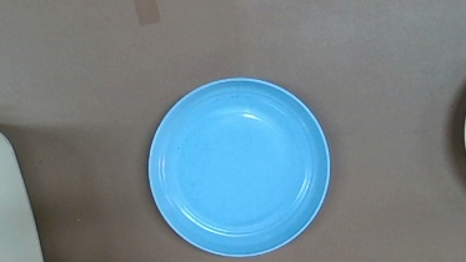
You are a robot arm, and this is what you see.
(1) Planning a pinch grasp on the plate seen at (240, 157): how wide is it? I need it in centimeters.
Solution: 19.7
